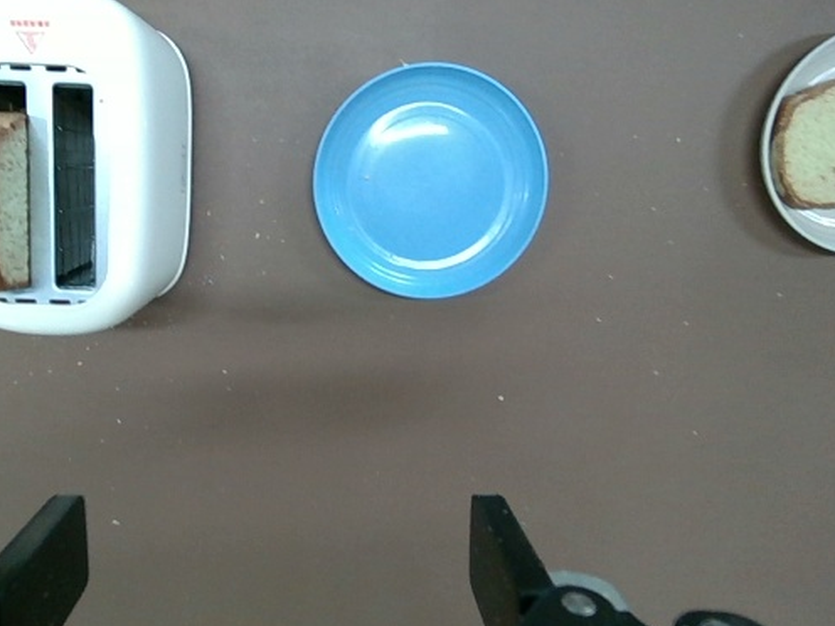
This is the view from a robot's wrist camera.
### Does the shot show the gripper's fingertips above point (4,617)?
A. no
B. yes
B

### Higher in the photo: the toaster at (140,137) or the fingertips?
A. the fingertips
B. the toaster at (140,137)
B

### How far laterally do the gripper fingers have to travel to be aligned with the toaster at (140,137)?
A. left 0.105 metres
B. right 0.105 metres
A

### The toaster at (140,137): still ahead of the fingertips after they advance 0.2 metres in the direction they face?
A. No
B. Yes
B

